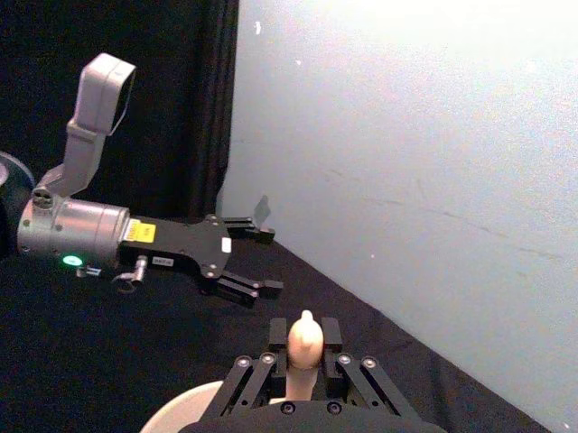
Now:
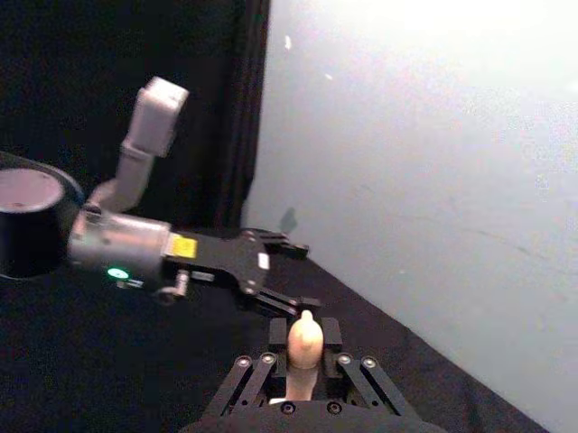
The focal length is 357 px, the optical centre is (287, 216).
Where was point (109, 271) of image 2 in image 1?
[64, 259]
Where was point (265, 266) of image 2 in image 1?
[228, 250]
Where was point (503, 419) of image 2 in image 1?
[466, 393]
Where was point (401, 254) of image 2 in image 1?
[371, 239]
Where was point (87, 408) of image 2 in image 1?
[43, 400]
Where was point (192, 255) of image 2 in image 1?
[151, 240]
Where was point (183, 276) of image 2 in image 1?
[143, 262]
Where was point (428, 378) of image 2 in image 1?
[396, 358]
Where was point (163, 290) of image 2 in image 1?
[120, 276]
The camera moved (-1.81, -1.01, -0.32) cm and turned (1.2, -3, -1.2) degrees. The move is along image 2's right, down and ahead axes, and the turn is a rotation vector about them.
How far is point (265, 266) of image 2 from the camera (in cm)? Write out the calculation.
Same point in image 1: (228, 250)
Lens distortion: small
With the camera's turn undone = (228, 250) rotated by (-1.2, 3, 1.2) degrees = (246, 256)
Parallax in x = 246 - 265 = -19 px
Pixels from centre = 246 - 287 = -41 px
Depth = (focal length * move right - pixels from centre * move ahead) / parallax = (357 * (-1.81) - (-41) * (-0.32)) / (-19) = (-646.17 - 13.12) / (-19) = -659.29 / (-19) = 34.7 cm
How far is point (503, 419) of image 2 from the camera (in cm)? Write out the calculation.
Same point in image 1: (466, 393)
Lens distortion: small
With the camera's turn undone = (466, 393) rotated by (-1.2, 3, 1.2) degrees = (488, 412)
Parallax in x = 488 - 503 = -15 px
Pixels from centre = 488 - 287 = 201 px
Depth = (focal length * move right - pixels from centre * move ahead) / parallax = (357 * (-1.81) - 201 * (-0.32)) / (-15) = (-646.17 - (-64.32)) / (-15) = -581.85 / (-15) = 38.8 cm
